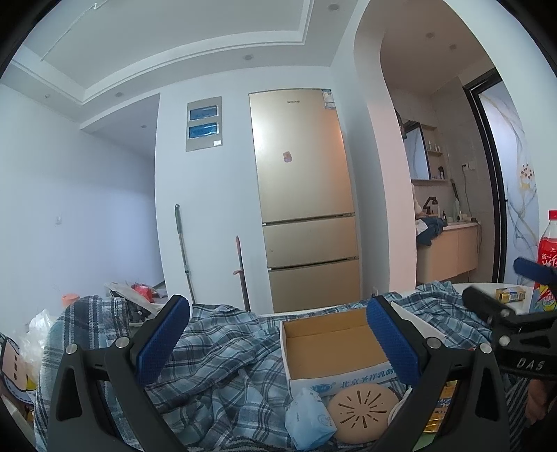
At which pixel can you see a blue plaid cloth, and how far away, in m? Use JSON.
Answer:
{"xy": [216, 361], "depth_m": 0.283}

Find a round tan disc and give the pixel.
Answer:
(362,412)

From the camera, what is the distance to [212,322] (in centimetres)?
41.1

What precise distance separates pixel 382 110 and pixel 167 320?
5.353 feet

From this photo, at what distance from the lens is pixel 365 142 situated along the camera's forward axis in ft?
4.467

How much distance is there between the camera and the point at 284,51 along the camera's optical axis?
1.379 metres

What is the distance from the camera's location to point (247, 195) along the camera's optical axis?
163.8 cm

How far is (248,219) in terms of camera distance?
5.403 ft

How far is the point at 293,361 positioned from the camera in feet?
1.000

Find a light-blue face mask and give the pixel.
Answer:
(308,418)

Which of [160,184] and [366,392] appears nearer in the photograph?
[366,392]

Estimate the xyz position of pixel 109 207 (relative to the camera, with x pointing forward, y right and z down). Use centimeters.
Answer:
(225.8, -234.2, -38.1)

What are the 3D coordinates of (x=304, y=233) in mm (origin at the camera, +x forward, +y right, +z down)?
(1146, 139, -4)

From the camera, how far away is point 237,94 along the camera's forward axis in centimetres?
158.6

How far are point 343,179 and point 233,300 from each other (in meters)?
1.240

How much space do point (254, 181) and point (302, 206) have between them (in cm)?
64.4

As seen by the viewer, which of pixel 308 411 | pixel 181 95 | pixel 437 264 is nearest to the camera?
pixel 308 411

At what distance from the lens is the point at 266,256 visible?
1.150 meters

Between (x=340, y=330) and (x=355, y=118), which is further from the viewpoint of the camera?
(x=355, y=118)

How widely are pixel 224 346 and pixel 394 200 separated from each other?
130.0cm
